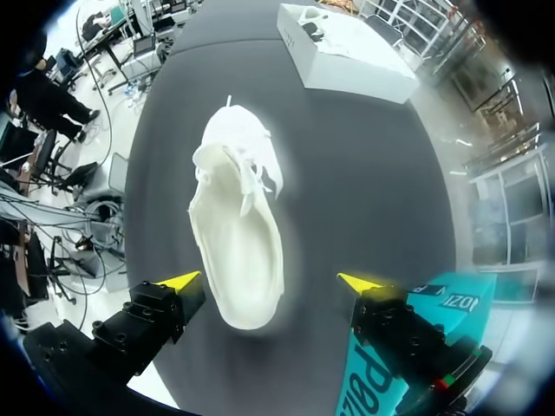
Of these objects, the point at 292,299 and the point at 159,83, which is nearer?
the point at 292,299

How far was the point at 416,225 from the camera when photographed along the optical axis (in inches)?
10.79

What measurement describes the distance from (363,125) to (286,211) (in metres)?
0.240

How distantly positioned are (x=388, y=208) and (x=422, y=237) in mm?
115

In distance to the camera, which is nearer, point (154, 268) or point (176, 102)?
point (154, 268)

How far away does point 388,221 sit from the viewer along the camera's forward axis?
0.271 metres

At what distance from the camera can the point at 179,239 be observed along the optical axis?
246 millimetres

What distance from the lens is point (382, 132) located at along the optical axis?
30.6 cm

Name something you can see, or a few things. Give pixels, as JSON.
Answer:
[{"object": "white shoebox", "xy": [343, 53]}]

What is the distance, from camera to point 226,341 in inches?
8.76

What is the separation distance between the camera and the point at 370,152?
0.292 meters

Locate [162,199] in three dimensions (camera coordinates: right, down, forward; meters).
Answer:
(-0.172, -0.017, 0.255)

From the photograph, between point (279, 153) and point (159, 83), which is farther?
point (159, 83)

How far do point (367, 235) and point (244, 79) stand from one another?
14.95 inches

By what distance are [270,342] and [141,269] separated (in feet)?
0.774

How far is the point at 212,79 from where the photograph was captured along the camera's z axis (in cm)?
30.7

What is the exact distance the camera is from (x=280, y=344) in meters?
0.226

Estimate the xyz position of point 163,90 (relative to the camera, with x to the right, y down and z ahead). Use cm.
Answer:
(-24.7, -27.4, 29.9)
